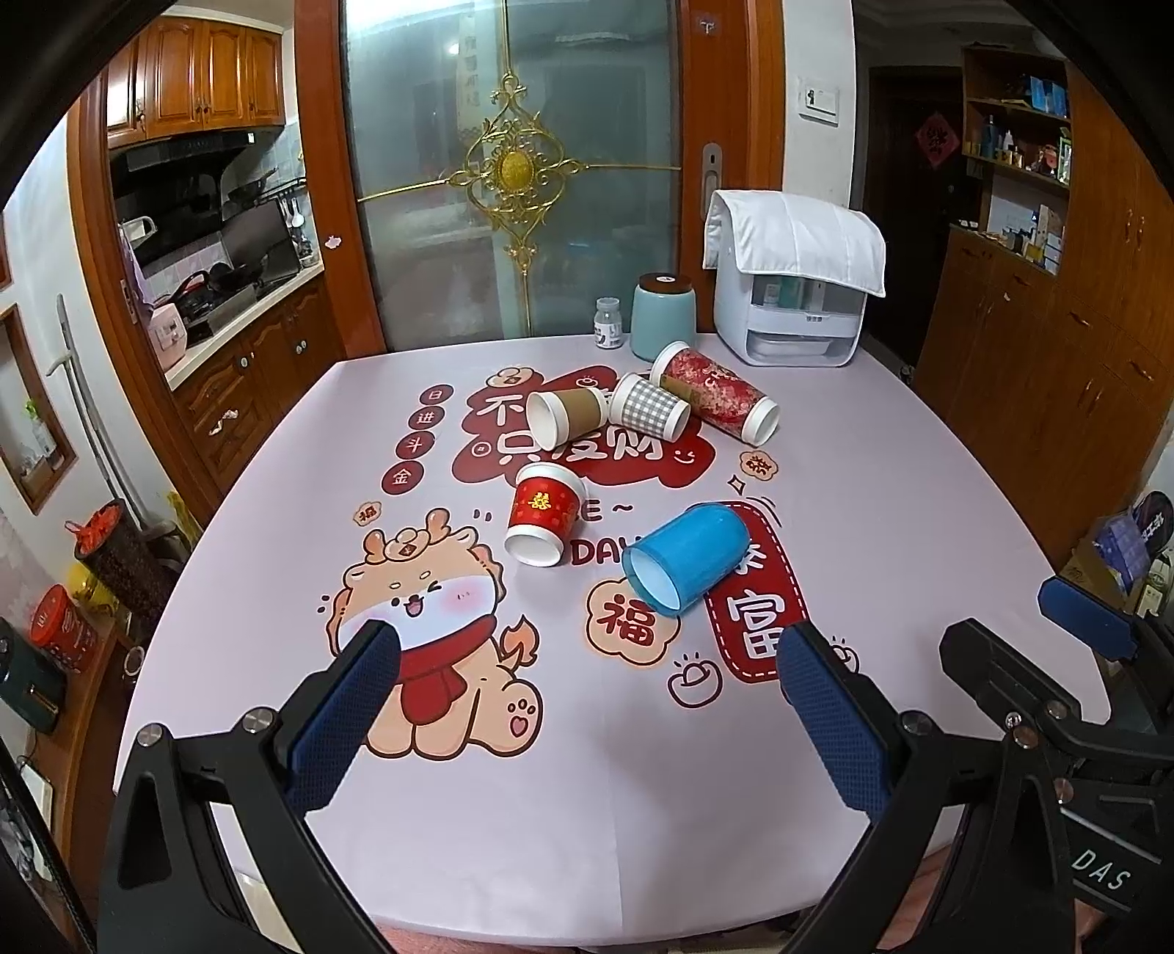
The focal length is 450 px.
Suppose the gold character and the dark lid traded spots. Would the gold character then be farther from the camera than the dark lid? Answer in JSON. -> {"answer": "yes"}
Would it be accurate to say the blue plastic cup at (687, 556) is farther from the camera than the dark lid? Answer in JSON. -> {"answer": "no"}
